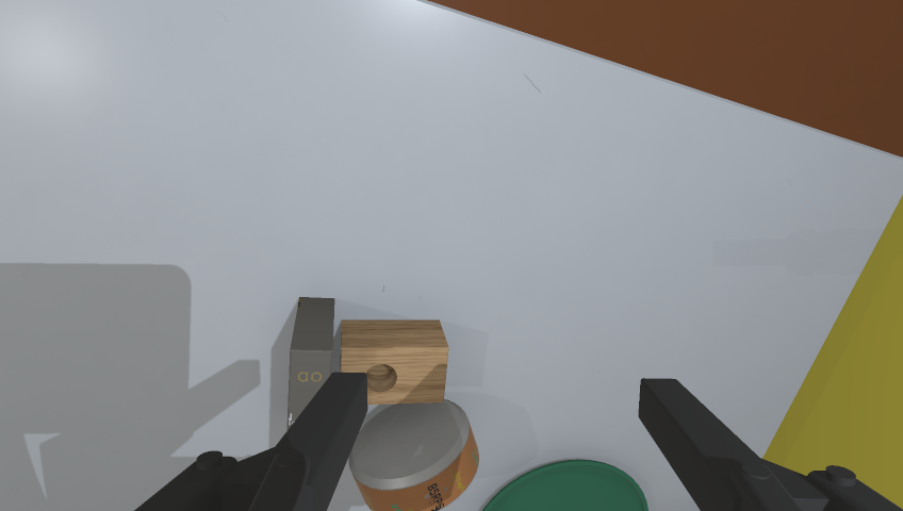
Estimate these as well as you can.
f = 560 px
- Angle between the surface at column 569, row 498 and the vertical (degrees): 90
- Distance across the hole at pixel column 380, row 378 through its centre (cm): 2.1
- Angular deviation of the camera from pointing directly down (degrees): 23
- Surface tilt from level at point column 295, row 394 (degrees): 1
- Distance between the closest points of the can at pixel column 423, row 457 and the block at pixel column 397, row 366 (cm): 1.3
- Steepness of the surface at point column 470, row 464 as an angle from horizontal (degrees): 55
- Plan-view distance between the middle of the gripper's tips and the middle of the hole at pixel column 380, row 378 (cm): 11.4
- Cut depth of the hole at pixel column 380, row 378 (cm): 2.0
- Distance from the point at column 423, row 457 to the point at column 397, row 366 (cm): 5.9
